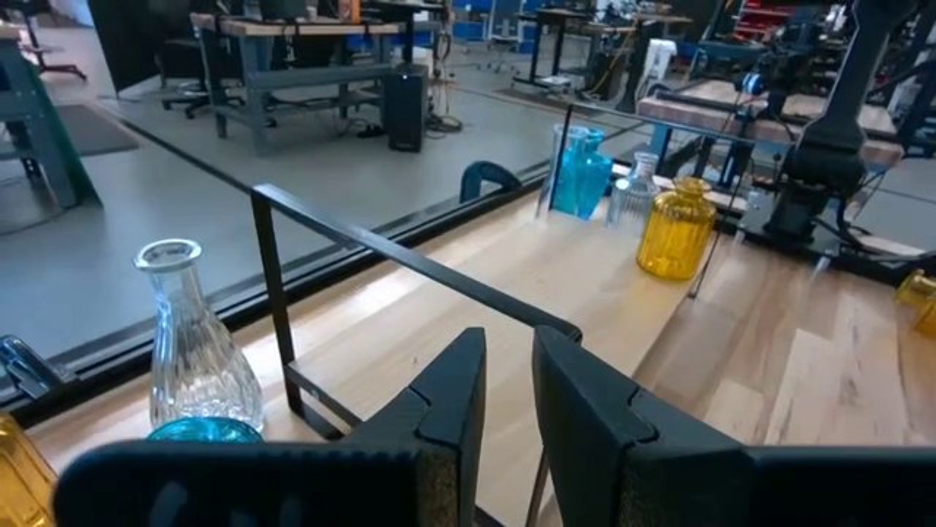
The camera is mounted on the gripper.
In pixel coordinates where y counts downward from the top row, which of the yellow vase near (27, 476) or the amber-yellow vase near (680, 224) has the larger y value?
The yellow vase.

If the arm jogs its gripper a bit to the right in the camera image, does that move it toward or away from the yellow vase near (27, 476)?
Away from.

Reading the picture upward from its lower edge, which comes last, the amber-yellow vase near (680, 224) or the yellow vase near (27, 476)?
The amber-yellow vase.

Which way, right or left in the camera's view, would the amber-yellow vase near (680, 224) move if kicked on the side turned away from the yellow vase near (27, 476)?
Left.

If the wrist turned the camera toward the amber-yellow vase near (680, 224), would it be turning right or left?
Right.

